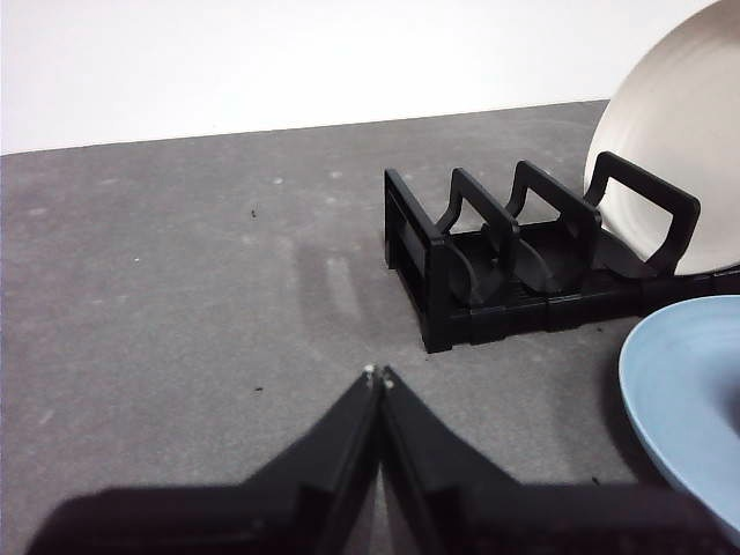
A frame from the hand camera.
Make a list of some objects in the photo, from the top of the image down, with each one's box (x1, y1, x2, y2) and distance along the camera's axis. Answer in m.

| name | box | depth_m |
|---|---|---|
| white plate | [585, 0, 740, 275] | 0.401 |
| black dish rack | [385, 153, 740, 353] | 0.412 |
| light blue plate | [620, 295, 740, 547] | 0.303 |

